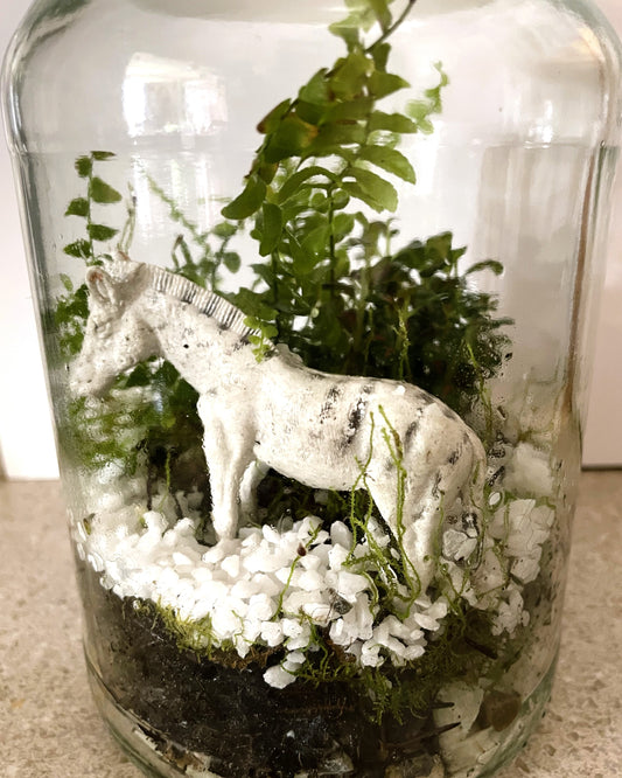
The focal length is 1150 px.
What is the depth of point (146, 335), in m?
0.267
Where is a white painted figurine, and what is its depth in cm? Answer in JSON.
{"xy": [285, 411], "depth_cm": 26.1}
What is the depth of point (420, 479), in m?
0.258
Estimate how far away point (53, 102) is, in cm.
28.5
